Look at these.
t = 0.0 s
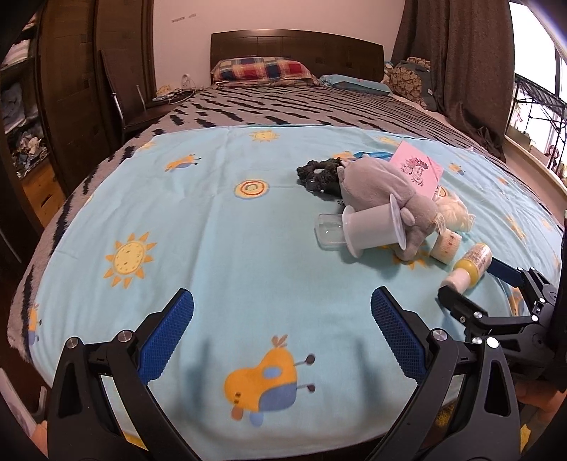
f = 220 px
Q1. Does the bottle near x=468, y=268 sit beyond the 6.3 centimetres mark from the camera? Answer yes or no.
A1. Yes.

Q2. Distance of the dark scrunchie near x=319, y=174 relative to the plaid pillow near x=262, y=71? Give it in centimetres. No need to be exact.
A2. Approx. 129 centimetres.

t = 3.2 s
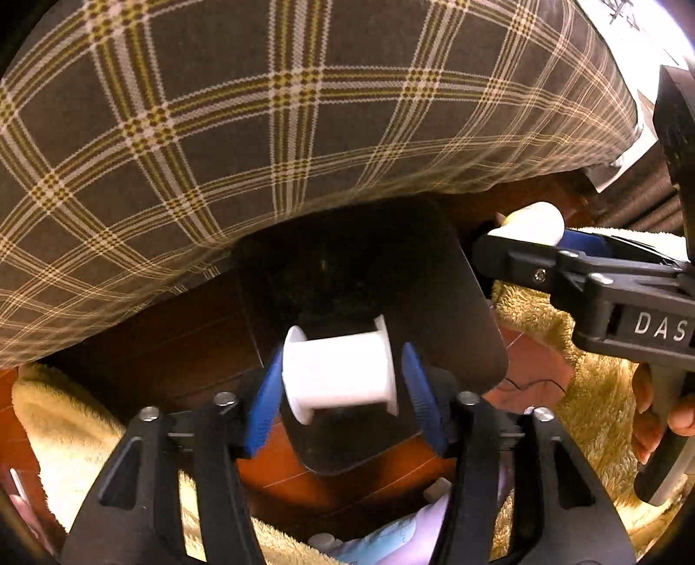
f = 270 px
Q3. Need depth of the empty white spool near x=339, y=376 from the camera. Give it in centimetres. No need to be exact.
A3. Approx. 9 centimetres.

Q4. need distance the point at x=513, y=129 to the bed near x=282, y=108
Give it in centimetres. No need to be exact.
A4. Approx. 11 centimetres.

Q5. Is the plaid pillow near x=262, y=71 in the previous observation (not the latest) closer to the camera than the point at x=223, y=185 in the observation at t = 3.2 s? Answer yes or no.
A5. No.

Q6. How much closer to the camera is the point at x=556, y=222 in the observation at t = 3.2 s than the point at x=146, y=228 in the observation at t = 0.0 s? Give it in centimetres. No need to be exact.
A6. 10 centimetres.

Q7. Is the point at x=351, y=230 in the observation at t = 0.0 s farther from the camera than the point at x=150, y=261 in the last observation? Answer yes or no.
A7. Yes.

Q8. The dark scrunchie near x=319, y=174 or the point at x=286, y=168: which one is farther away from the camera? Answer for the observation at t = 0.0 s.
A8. The point at x=286, y=168.

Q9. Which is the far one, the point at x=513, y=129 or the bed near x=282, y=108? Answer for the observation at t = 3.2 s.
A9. The point at x=513, y=129.

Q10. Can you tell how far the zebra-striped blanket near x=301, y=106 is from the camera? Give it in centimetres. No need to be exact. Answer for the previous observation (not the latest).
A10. Approx. 70 centimetres.

